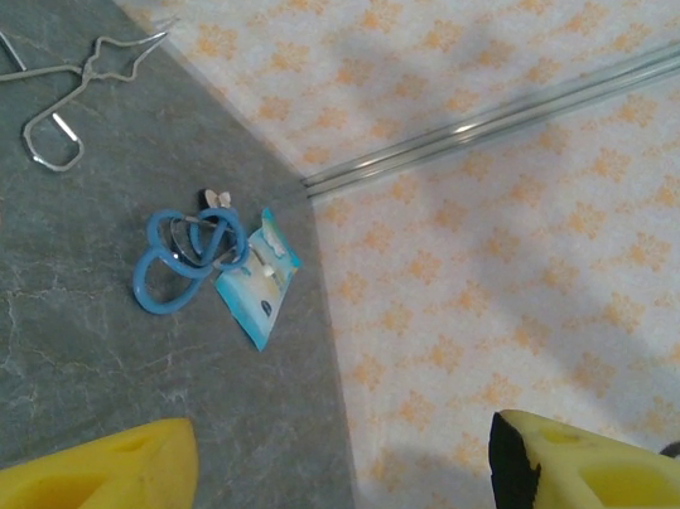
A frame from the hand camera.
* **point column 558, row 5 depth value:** 0.623 m
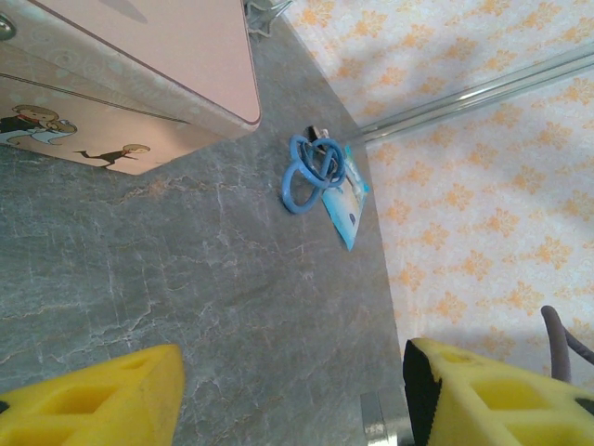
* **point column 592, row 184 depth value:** 0.633 m
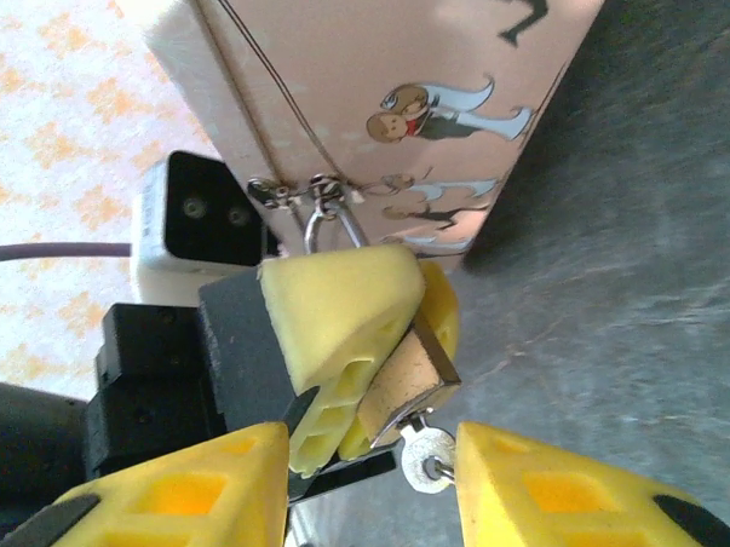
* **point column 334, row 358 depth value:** 0.106 m
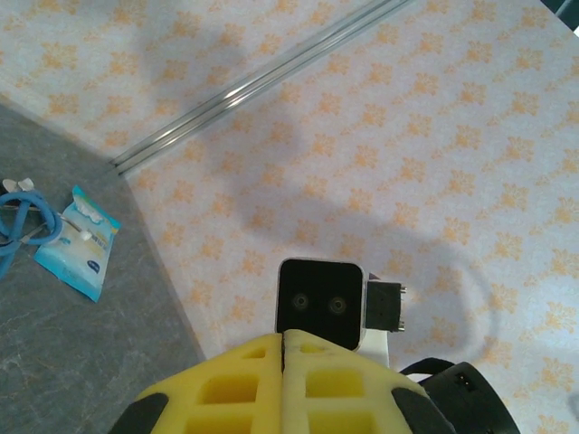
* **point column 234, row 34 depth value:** 0.657 m
